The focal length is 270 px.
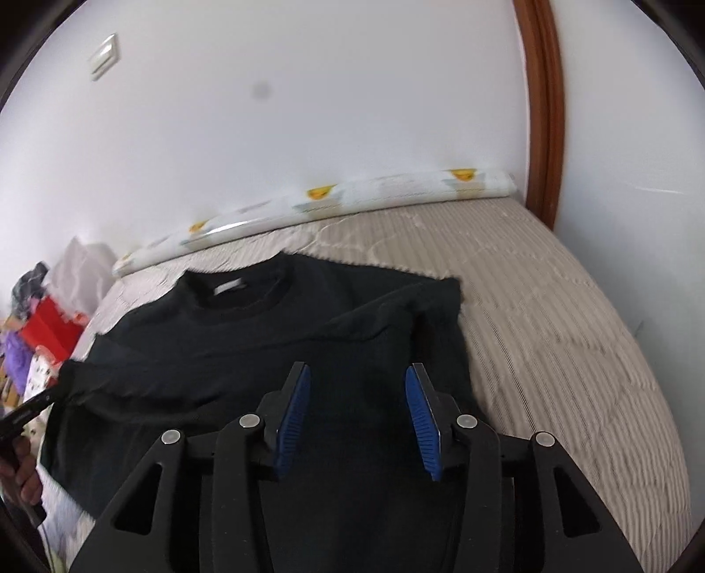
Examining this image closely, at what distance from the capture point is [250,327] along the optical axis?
0.927 feet

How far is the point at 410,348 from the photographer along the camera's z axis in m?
0.215

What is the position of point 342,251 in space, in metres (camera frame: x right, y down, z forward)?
(-0.019, -0.065, 0.373)

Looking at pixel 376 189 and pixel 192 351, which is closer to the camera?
pixel 192 351

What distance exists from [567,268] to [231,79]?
59.0 centimetres

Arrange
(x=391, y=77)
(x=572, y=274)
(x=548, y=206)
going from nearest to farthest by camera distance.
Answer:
(x=572, y=274), (x=391, y=77), (x=548, y=206)

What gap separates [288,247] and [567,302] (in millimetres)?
389

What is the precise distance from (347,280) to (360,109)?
30.0 cm

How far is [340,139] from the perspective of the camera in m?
0.406

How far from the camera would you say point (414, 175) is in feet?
1.416

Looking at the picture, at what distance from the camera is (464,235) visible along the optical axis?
35.5 centimetres

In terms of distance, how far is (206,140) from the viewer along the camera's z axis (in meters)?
0.379

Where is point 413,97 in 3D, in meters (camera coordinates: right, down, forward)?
(0.097, -0.337, 0.358)

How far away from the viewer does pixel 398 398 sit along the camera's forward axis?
18.7cm

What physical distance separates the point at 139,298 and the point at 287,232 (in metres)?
0.332

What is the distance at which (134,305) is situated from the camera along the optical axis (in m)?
0.397

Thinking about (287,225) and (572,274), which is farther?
(287,225)

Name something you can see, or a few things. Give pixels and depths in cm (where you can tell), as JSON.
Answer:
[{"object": "striped bed", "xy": [551, 331], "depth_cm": 22.0}, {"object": "black sweater", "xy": [309, 353]}]
